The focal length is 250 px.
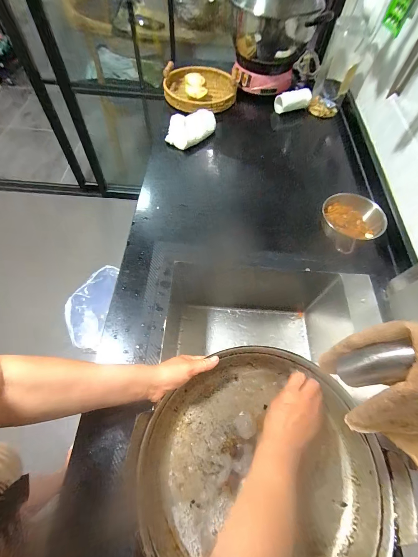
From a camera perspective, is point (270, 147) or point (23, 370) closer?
point (23, 370)

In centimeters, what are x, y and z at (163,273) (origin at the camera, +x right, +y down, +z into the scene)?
(-9.5, -0.3, 51.6)

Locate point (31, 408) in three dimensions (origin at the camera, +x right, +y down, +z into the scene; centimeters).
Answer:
(-21.2, 15.7, 28.1)

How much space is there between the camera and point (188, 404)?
41.1cm

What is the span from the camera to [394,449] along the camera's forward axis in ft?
1.121

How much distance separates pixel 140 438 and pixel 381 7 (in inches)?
36.65

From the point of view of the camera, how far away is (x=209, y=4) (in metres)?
1.120

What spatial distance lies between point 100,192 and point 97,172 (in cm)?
11.3

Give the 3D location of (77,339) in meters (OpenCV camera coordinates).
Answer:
(-0.268, 0.129, 0.496)

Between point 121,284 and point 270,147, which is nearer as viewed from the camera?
point 121,284

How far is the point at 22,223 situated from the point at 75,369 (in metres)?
1.915

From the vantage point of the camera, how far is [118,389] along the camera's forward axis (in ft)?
1.094

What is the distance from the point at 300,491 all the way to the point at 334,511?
1.96 inches

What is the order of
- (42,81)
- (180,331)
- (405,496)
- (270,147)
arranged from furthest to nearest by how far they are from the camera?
(42,81), (270,147), (180,331), (405,496)

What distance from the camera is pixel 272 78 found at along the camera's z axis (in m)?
0.839

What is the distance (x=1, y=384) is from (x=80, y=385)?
0.271 feet

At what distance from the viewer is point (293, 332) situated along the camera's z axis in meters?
0.641

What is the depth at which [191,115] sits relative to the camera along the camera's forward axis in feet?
2.455

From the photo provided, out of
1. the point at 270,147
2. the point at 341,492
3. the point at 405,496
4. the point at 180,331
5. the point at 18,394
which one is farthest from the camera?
the point at 270,147

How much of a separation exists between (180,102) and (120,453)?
922mm

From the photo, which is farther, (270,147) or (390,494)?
(270,147)

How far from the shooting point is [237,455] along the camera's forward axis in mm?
380

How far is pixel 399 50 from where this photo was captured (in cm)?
64.2
